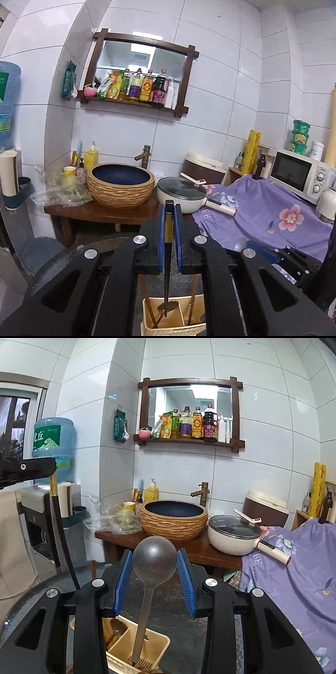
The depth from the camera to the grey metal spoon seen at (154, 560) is 114 millimetres.
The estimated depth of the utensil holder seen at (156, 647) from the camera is 180 millimetres.
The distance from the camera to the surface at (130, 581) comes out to 489 millimetres.
